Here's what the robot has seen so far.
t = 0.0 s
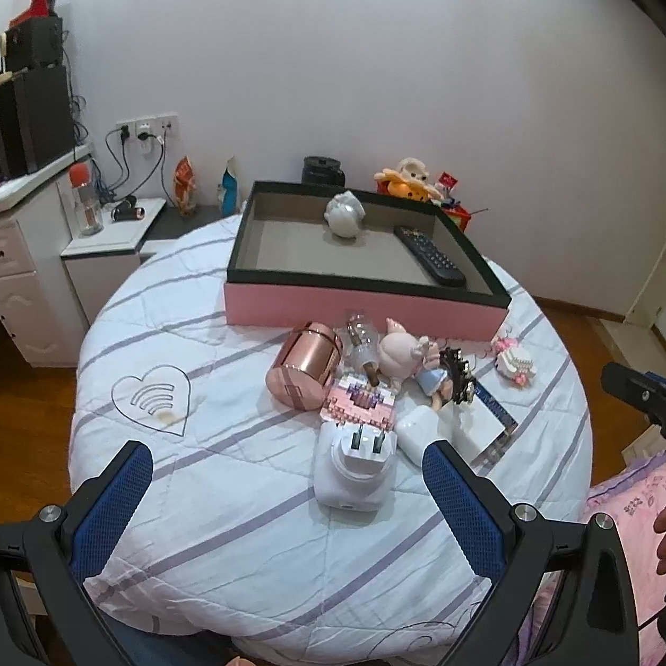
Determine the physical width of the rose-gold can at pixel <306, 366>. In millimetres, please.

43

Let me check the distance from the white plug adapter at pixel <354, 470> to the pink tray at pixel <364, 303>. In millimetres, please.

156

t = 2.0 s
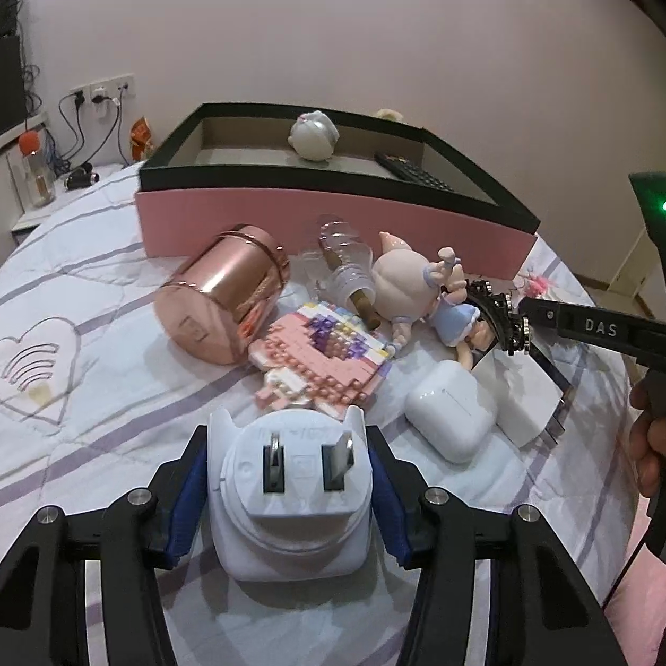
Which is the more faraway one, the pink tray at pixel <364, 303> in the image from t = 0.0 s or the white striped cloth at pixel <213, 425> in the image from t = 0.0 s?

pink tray

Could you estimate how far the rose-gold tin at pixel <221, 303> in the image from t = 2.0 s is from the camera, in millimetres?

120

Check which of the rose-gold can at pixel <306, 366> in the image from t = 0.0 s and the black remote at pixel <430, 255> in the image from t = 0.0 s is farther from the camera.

black remote

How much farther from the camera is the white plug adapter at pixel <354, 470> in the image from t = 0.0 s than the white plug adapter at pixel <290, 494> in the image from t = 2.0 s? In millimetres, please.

101

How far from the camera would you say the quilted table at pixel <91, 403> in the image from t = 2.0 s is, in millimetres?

124

